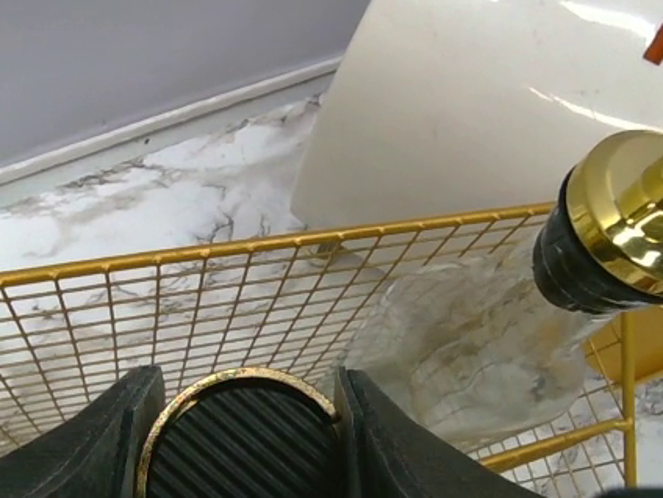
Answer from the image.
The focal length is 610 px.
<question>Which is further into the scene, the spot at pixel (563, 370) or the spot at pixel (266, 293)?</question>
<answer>The spot at pixel (266, 293)</answer>
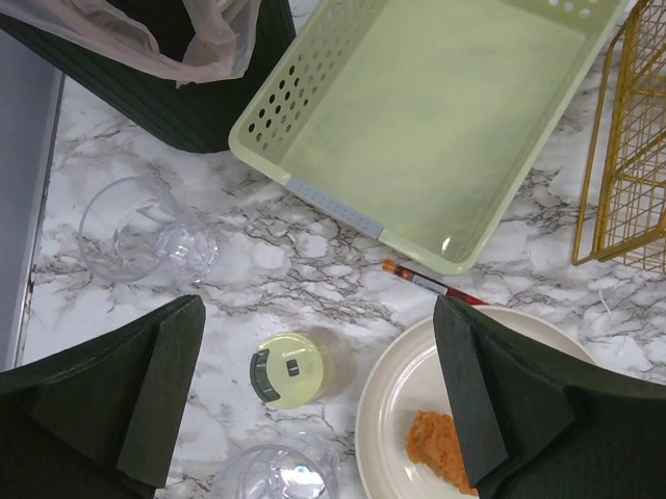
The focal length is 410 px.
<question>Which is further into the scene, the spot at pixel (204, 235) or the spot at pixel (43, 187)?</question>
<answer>The spot at pixel (43, 187)</answer>
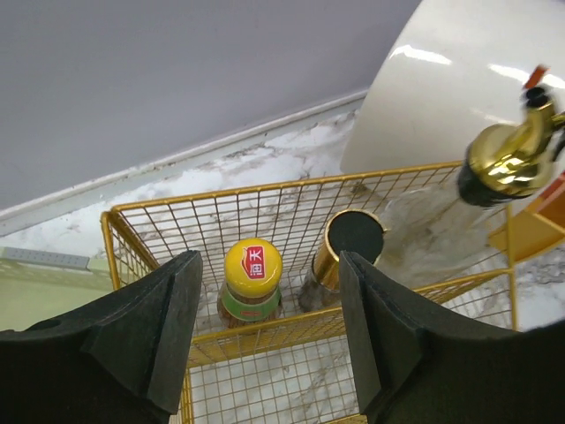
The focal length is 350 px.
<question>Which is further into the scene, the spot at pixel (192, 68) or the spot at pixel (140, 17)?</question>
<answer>The spot at pixel (192, 68)</answer>
